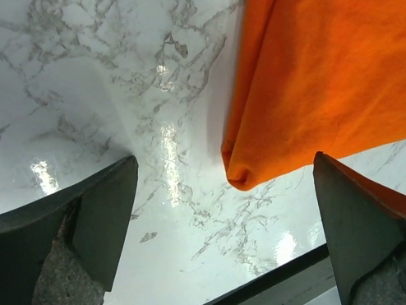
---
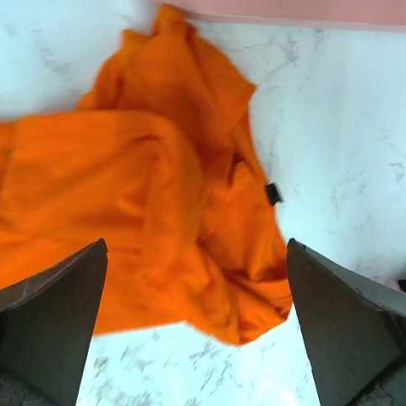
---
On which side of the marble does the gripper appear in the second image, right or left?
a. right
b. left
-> b. left
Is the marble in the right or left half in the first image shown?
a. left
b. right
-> a. left
